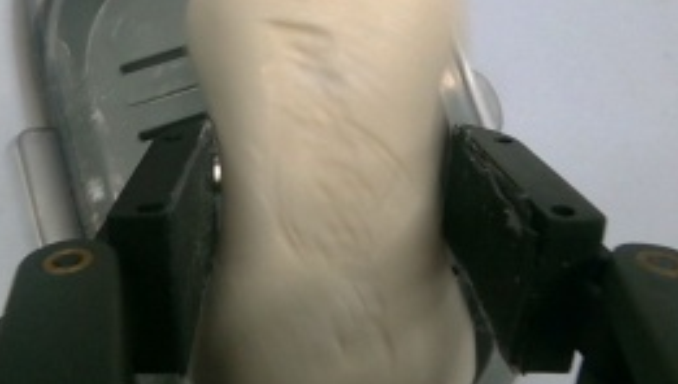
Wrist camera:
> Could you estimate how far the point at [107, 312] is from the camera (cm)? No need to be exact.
6 cm
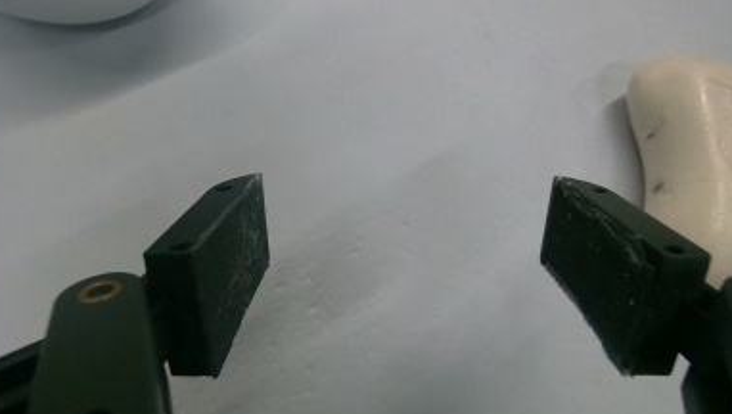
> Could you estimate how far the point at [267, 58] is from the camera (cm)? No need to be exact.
16 cm
